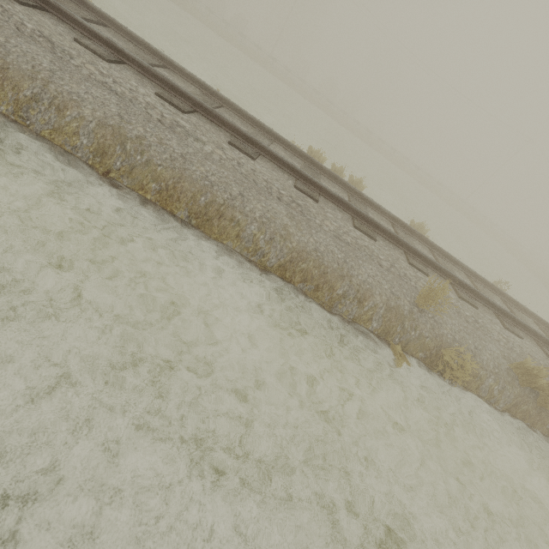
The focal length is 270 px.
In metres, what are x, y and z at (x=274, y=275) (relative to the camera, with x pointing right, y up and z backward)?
(0.01, -0.02, -4.20)

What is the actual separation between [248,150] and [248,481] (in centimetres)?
494

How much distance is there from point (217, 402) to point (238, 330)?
1.06m

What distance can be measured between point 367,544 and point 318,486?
0.70 m

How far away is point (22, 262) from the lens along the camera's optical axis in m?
2.95

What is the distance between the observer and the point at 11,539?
1740 millimetres

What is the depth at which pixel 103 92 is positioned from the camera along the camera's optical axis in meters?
4.08

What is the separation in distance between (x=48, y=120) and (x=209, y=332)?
347cm

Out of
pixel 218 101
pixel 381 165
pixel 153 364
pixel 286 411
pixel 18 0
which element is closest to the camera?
pixel 153 364

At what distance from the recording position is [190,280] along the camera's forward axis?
387 cm

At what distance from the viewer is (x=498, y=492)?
14.3 ft

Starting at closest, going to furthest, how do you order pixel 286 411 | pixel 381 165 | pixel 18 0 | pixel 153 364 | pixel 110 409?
pixel 110 409 → pixel 153 364 → pixel 286 411 → pixel 18 0 → pixel 381 165

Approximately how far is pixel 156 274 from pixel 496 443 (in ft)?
21.2

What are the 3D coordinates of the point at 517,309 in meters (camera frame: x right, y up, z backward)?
(7.08, -1.01, -7.99)

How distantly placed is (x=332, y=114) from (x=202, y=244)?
33015 millimetres

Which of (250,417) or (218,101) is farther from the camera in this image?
(218,101)

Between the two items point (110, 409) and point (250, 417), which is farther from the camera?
point (250, 417)

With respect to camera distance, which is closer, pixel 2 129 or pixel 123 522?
pixel 123 522

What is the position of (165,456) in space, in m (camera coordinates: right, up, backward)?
(-0.97, -1.62, -2.44)

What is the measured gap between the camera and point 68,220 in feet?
11.7

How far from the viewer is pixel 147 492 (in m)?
2.22
